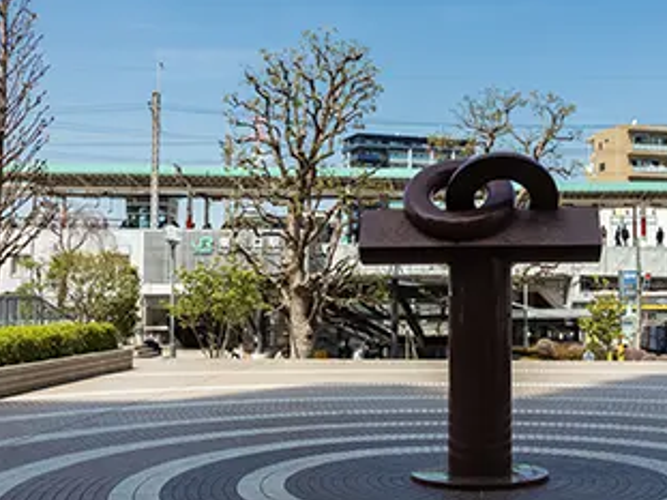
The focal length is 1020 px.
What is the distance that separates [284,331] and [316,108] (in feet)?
38.6

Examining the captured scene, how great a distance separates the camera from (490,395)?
9.59 metres

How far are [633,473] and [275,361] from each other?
63.4ft

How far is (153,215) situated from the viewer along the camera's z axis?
1891 inches

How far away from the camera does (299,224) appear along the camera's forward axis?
30778mm

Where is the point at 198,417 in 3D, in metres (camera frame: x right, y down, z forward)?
(-1.92, 2.44, 15.46)

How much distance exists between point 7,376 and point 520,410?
9071 millimetres

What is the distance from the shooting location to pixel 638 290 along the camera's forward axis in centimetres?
3740

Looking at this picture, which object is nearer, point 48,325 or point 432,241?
point 432,241

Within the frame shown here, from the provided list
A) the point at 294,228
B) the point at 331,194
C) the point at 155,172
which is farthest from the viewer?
the point at 155,172

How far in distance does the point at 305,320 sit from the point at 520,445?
19702mm

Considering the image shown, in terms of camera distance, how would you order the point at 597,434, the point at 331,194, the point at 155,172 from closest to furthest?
the point at 597,434
the point at 331,194
the point at 155,172

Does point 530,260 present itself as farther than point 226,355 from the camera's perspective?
No

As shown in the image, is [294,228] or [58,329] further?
[294,228]

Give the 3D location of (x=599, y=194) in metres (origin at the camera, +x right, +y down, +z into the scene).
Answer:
(18.10, -3.79, 68.07)

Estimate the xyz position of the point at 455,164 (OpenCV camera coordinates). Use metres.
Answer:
(1.20, -0.83, 9.90)

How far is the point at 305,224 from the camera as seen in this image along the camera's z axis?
31098 millimetres

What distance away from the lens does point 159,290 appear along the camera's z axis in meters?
51.5

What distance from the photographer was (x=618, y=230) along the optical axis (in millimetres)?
58458

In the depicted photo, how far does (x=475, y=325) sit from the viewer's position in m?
9.52

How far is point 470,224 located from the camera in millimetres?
9281

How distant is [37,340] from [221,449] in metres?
10.1

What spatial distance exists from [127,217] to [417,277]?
90.6ft
